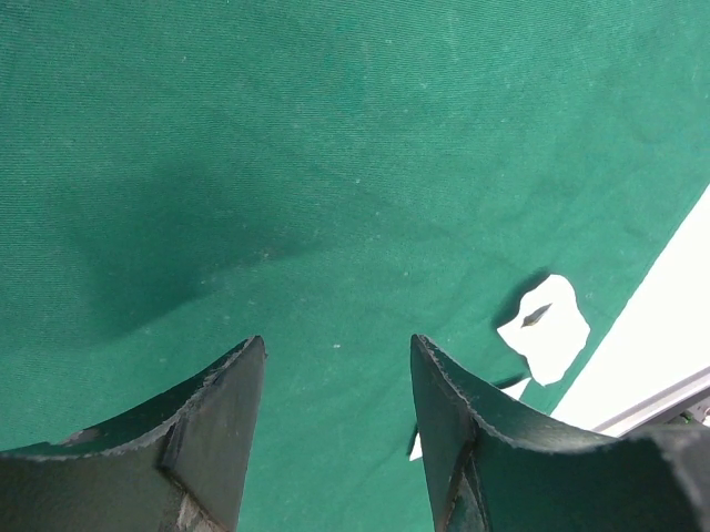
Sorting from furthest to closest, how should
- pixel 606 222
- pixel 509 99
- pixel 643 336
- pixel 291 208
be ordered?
pixel 643 336, pixel 606 222, pixel 509 99, pixel 291 208

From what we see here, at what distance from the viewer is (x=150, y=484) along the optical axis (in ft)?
0.212

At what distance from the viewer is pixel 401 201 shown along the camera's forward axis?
19.1 cm

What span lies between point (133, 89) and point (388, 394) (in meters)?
0.192

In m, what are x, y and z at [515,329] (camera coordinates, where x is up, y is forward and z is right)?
(-0.036, 0.261, 0.093)

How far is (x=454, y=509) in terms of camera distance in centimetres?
8.7

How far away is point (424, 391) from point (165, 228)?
4.01 inches

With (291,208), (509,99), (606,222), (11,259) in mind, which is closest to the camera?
(11,259)

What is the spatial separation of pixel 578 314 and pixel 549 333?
0.025 metres

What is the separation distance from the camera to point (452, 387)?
0.316ft

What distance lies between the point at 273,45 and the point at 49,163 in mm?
76

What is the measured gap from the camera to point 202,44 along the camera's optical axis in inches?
5.11

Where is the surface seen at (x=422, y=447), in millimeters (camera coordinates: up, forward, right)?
(-52, 125, 17)

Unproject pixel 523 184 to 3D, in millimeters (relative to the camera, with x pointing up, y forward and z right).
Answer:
(44, 223, 83)

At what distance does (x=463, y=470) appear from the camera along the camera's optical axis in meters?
0.080

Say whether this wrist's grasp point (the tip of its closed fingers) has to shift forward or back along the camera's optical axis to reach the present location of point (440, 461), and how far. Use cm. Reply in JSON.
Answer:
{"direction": "back", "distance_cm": 4.9}

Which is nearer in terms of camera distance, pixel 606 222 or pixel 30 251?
pixel 30 251

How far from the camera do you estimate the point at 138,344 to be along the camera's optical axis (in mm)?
162

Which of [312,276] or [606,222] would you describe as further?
[606,222]

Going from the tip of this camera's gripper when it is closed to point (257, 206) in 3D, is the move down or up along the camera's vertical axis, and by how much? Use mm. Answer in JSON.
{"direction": "up", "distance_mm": 48}

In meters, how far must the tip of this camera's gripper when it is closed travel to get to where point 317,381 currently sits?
0.076

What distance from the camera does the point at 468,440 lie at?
7.6cm

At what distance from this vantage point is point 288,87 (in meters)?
0.147

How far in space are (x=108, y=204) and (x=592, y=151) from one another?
9.34 inches

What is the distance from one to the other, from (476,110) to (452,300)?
9.9 cm

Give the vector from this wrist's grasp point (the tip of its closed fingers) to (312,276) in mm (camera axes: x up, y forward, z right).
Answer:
(21, 38, -13)

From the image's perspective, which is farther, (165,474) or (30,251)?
(30,251)
